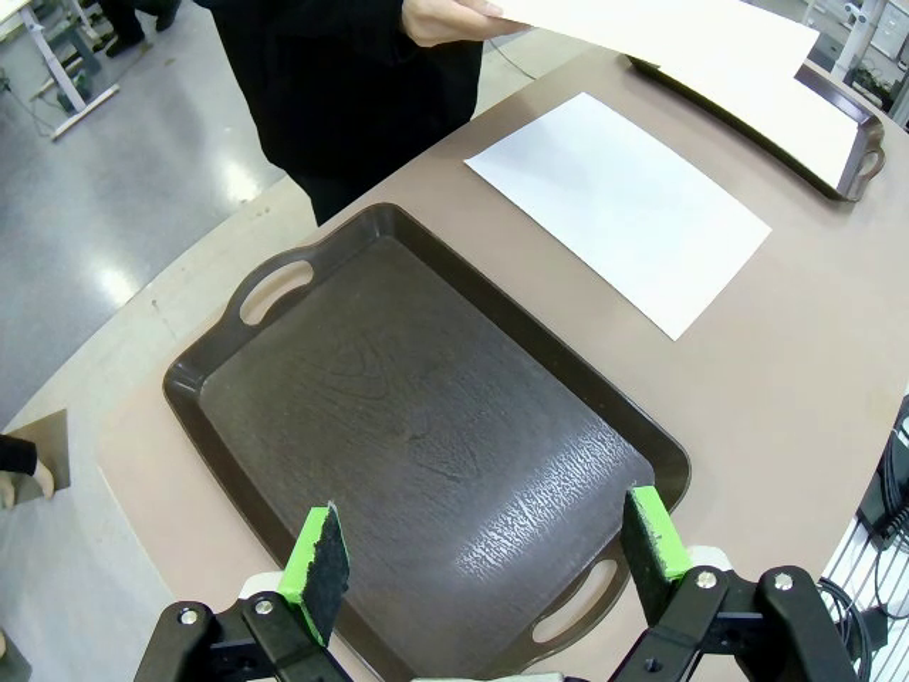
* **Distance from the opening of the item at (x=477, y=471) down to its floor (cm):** 1.2
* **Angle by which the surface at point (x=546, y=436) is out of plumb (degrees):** 89
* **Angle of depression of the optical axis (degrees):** 64
